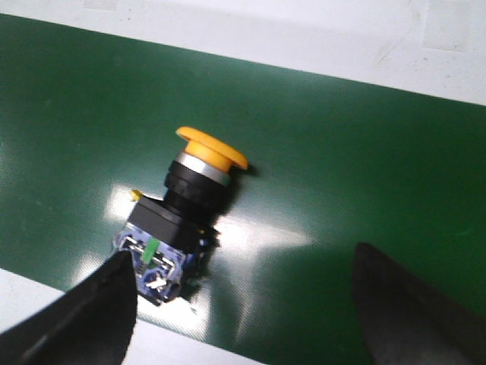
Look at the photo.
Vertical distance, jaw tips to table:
74 mm
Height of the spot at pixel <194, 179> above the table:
33 mm
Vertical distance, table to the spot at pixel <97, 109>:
0 mm
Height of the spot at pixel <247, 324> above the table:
0 mm
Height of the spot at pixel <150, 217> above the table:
36 mm
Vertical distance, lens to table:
194 mm
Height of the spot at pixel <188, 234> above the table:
30 mm
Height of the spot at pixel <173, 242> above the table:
35 mm
